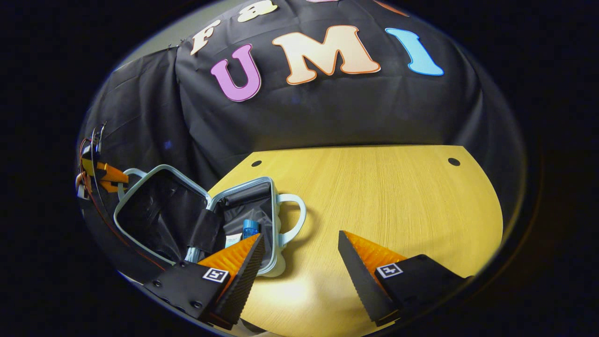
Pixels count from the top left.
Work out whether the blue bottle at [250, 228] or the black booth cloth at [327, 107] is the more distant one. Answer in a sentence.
Of the blue bottle at [250, 228] and the black booth cloth at [327, 107], the more remote from the camera is the black booth cloth.

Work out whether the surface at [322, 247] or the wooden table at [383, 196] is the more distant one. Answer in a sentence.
Of the surface at [322, 247] and the wooden table at [383, 196], the more remote from the camera is the wooden table at [383, 196].

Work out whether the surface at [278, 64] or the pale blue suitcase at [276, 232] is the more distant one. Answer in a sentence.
Of the surface at [278, 64] and the pale blue suitcase at [276, 232], the more remote from the camera is the surface at [278, 64].

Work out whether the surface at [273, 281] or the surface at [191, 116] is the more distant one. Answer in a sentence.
Of the surface at [273, 281] and the surface at [191, 116], the more remote from the camera is the surface at [191, 116].

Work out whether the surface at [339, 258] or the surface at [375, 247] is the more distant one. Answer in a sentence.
Of the surface at [339, 258] and the surface at [375, 247], the more remote from the camera is the surface at [339, 258].

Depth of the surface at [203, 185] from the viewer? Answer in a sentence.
The surface at [203, 185] is at a depth of 38.2 inches.

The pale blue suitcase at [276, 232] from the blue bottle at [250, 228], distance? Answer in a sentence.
Taking depth into account, the pale blue suitcase at [276, 232] and the blue bottle at [250, 228] are 3.9 inches apart.

